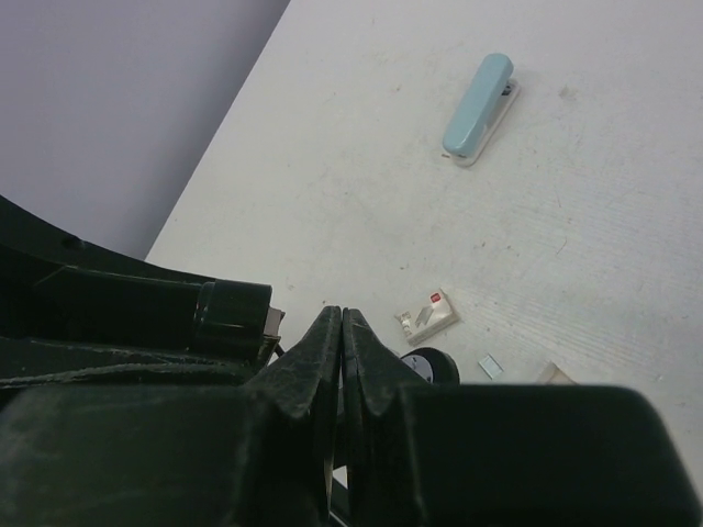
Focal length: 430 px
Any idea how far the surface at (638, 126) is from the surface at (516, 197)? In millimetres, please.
My estimate is 118 mm.
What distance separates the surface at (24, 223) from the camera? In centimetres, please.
Roughly 16.7 cm from the viewpoint.
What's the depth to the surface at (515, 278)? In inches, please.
Somewhere near 15.4 in.
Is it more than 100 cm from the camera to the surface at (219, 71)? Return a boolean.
false
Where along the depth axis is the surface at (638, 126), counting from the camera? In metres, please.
I'd say 0.381 m.
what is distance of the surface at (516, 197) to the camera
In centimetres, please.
Estimated at 41.5 cm.
